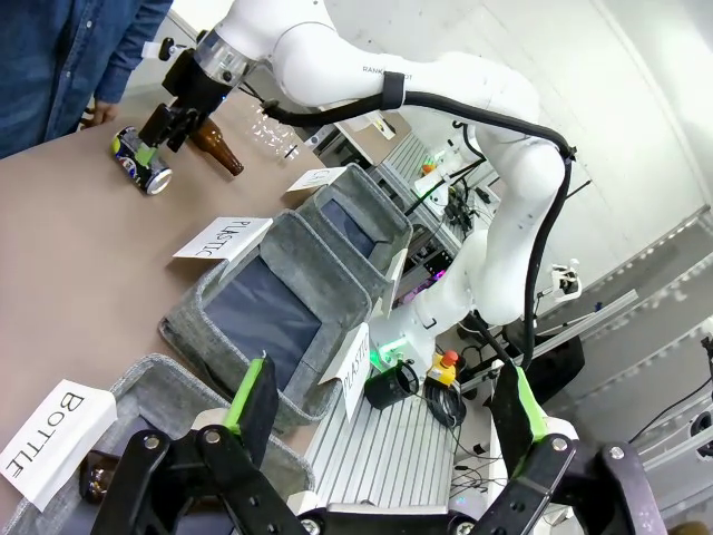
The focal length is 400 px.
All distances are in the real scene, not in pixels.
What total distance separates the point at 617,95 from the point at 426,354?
2.78 m

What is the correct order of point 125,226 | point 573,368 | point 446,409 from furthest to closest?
point 573,368 → point 446,409 → point 125,226

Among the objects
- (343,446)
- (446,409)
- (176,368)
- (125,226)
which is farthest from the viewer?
(446,409)

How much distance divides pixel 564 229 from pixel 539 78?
1.25 m

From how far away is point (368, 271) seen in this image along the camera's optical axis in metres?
0.72

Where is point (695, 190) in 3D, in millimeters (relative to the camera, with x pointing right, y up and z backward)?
(2849, 847, -2554)

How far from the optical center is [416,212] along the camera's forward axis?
1.89 metres

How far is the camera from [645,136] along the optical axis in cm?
248.6

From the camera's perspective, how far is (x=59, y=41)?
359mm

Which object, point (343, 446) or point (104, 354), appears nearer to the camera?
point (104, 354)

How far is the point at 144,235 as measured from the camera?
0.54 m

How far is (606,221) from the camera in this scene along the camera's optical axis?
9.687 ft

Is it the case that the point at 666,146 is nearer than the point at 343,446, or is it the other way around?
the point at 343,446

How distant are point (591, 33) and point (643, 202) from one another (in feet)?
4.76

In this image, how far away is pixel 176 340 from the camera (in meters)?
0.47

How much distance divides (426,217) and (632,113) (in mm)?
2117

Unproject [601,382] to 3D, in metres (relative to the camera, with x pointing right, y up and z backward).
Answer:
(1.990, -0.793, -2.927)

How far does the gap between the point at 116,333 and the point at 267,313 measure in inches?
9.54

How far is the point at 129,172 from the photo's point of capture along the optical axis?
0.56m

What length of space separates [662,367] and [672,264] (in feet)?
2.99

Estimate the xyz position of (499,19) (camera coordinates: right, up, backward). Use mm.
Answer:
(975, 1942, -2343)

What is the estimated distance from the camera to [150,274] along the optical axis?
510 millimetres

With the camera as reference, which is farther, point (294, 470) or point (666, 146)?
point (666, 146)
